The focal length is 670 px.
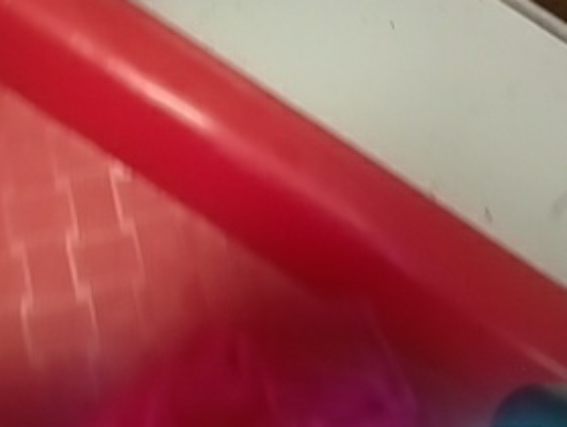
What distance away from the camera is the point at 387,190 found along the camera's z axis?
0.10m

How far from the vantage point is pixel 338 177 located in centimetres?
9.7

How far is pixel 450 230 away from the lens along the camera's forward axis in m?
0.10

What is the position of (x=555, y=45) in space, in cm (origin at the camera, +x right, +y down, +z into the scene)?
(5.2, -3.2, 13.2)

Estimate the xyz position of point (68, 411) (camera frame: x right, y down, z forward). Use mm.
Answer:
(-35, 33, 107)

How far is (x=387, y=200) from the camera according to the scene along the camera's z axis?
3.82 inches

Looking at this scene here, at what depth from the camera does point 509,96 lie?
0.13 m

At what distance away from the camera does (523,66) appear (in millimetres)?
130

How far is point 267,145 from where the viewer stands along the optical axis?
96mm

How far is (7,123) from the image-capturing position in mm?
112

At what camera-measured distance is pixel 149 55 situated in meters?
0.10
